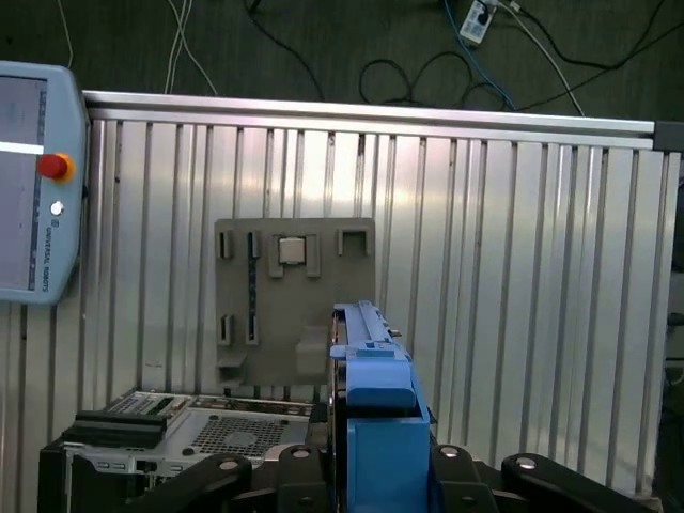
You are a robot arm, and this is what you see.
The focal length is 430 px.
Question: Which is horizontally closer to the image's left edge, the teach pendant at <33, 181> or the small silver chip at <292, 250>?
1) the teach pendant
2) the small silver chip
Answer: 1

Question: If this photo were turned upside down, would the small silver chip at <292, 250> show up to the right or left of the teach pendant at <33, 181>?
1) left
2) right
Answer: 1

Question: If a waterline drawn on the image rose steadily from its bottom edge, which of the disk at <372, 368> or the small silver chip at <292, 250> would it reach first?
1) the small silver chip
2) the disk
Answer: 2

